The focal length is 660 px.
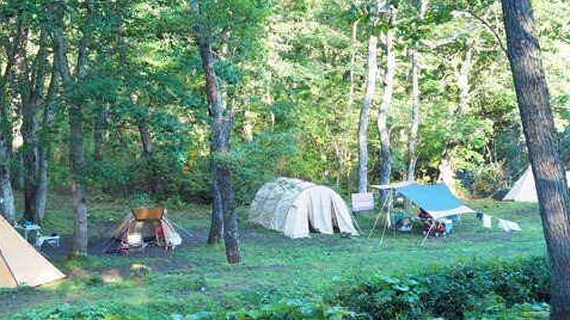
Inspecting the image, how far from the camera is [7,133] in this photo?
18.8 metres

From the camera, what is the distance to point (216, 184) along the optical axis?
15741 mm

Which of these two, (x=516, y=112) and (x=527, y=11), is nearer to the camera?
(x=527, y=11)

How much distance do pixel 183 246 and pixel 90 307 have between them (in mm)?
10838

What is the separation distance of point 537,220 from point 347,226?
269 inches

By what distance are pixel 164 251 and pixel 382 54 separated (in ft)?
49.5

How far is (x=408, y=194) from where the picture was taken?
1958cm

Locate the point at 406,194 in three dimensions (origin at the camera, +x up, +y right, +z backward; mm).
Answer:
(-998, 3569, -19582)

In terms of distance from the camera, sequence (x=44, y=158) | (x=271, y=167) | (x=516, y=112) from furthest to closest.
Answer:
(x=516, y=112)
(x=44, y=158)
(x=271, y=167)

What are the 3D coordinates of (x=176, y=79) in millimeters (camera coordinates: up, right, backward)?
(1706, -2300, -13956)

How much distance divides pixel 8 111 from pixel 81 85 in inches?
442

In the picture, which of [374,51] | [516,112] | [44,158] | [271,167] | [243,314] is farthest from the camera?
[516,112]

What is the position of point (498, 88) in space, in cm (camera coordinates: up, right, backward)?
(285, 855, -2682)

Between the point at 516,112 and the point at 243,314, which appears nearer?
the point at 243,314

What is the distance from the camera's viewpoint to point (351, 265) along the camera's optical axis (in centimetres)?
1280

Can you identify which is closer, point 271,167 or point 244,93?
point 271,167

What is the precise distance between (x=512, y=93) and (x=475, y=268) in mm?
18408

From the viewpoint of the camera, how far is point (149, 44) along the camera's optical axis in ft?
74.6

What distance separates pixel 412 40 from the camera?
7071 mm

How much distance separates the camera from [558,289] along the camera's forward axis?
19.0ft

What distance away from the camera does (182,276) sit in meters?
11.0

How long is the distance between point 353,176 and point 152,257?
15.2m

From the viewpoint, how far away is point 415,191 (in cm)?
1973
